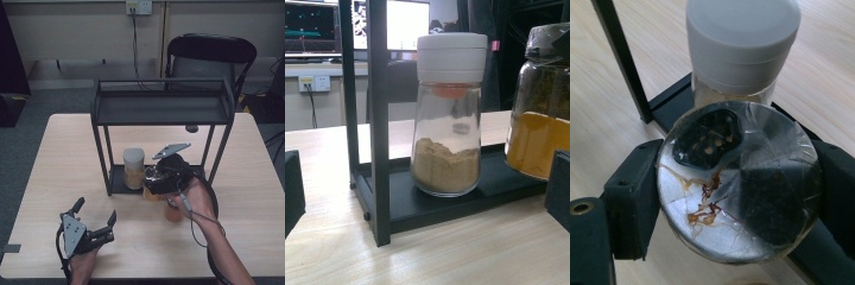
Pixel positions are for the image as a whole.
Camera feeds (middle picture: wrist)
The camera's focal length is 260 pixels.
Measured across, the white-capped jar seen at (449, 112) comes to 6.6 cm.
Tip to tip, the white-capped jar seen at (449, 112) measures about 15.5 cm.
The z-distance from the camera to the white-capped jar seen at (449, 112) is 25.1 cm.
